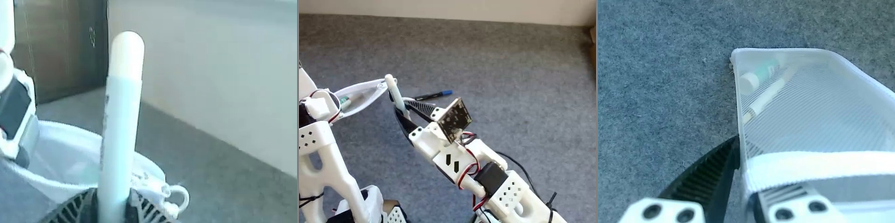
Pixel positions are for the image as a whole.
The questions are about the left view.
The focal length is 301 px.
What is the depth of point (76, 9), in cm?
69.0
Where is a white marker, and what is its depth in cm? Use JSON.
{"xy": [119, 132], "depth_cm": 11.4}
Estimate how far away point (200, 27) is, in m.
0.54
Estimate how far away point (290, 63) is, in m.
0.44
